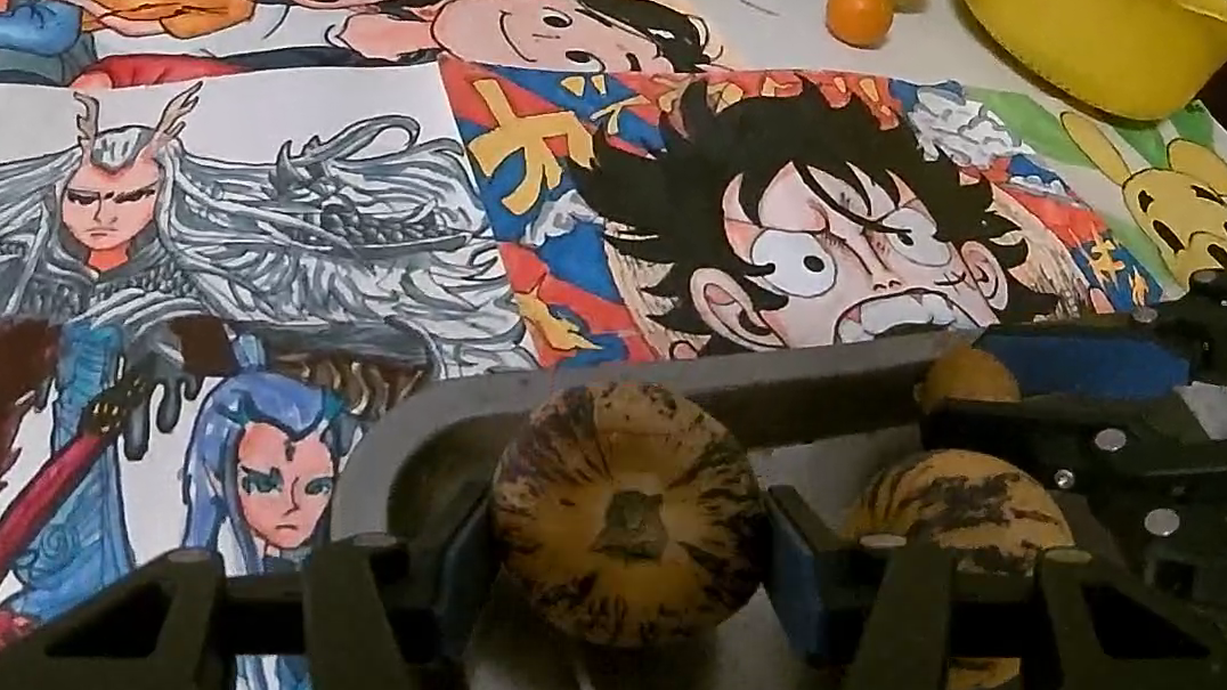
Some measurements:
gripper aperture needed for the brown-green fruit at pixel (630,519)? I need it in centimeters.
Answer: 4.5
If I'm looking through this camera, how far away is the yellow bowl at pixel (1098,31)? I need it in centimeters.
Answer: 38.6
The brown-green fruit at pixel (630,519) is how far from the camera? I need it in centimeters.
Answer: 13.6
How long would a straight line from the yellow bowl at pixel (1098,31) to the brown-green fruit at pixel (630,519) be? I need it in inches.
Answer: 15.6
